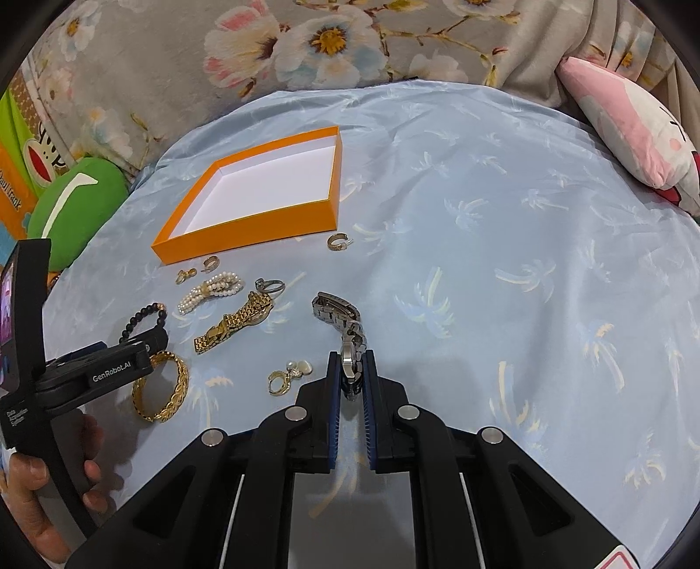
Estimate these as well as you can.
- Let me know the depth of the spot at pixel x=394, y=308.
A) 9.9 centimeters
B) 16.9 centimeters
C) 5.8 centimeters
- B
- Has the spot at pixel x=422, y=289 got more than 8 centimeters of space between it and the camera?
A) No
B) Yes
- B
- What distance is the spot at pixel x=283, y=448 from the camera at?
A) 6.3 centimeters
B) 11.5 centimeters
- A
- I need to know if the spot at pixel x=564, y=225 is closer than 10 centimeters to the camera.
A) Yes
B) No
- B
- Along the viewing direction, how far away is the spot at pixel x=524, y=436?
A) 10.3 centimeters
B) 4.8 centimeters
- A
